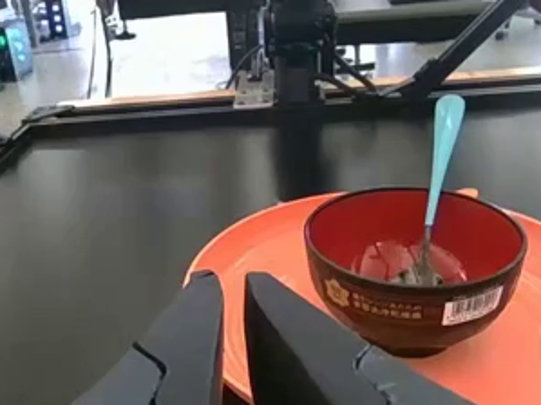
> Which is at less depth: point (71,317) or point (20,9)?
Point (71,317)
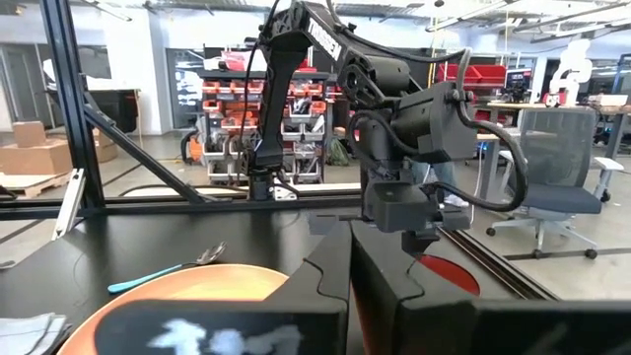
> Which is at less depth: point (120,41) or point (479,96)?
Point (479,96)
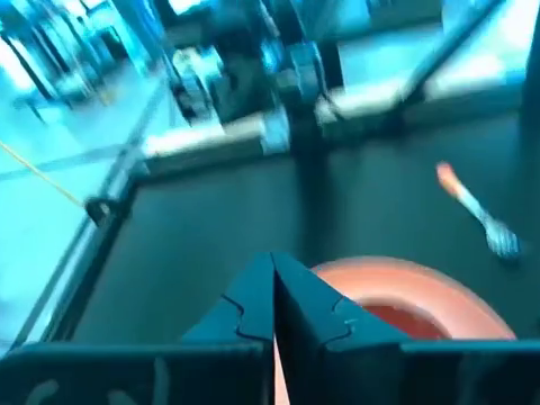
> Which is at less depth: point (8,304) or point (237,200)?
Point (237,200)
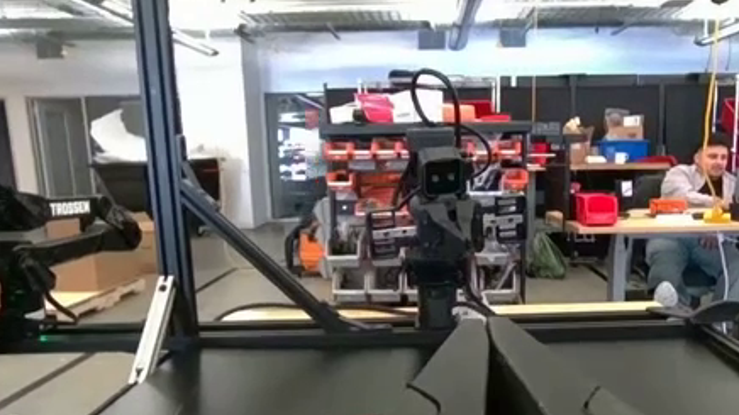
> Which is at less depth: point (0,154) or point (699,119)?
Point (699,119)
